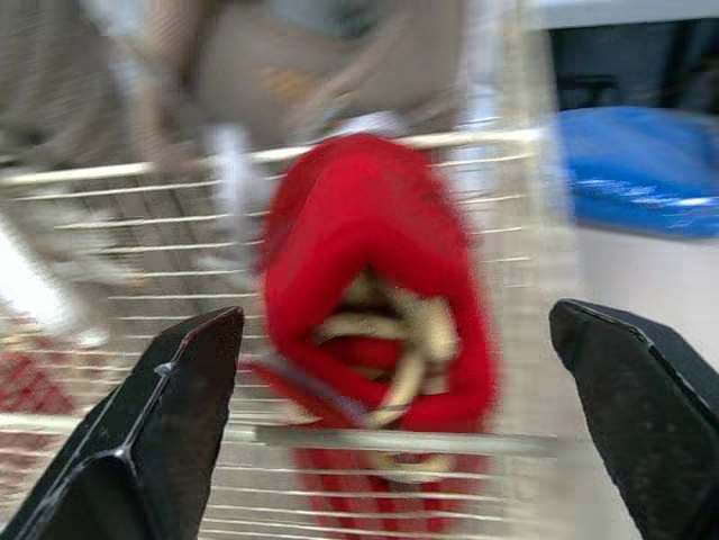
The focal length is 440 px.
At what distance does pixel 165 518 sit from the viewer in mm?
65

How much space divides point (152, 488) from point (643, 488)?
3.00 inches

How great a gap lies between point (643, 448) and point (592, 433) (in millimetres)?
16

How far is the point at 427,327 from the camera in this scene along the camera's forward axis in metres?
0.104

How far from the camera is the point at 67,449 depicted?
5.8cm

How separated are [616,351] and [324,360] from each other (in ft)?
0.210

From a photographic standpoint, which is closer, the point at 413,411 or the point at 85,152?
the point at 413,411

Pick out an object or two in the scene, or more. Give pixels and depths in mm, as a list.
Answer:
- red shoe [376, 293]: 109 mm

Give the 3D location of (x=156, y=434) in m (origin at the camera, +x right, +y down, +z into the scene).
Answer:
(-0.029, 0.023, 0.063)

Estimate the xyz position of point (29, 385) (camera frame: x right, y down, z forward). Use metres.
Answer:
(-0.202, 0.067, 0.267)

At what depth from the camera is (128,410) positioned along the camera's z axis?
6.2 cm

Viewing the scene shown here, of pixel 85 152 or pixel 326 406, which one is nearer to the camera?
pixel 326 406

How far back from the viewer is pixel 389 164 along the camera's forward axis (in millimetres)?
106

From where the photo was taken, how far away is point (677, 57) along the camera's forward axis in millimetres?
826

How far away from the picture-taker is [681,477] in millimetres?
63

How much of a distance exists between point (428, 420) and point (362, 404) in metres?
0.017

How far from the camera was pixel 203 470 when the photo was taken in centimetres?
7.8
